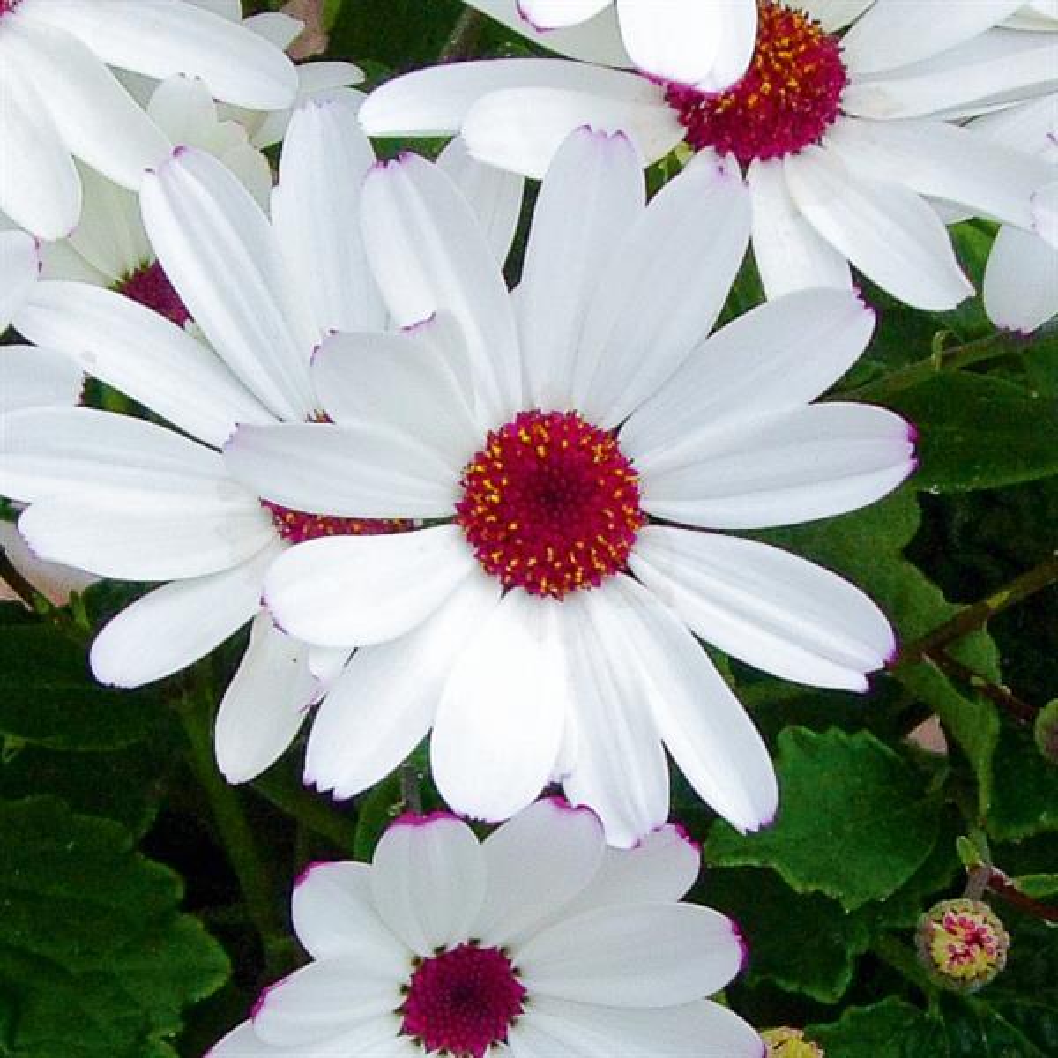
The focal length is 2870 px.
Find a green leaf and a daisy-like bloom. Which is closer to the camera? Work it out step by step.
Green leaf: at (838, 819), depth ~ 24.4 cm
Daisy-like bloom: at (575, 499), depth ~ 22.0 cm
Comparison: 22.0 < 24.4
Closer to the camera: daisy-like bloom
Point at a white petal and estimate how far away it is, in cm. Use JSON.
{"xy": [572, 253], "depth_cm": 20.7}
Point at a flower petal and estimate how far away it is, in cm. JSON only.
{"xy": [782, 466], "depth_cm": 20.9}
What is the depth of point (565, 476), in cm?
21.9
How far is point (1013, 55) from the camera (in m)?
0.224
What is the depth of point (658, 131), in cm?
22.2
